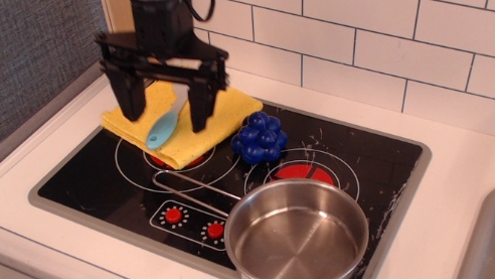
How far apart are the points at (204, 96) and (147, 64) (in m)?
0.052
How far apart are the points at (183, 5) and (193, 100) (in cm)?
6.8
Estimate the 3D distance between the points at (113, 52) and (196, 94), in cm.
7.2
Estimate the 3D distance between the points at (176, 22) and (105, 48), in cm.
6.5
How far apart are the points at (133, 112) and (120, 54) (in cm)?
4.8
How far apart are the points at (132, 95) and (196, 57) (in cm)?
7.1
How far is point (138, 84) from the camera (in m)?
0.486
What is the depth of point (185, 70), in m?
0.459
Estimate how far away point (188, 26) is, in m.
0.461
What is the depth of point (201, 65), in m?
0.450
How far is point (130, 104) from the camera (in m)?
0.478
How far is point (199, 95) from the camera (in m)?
0.454
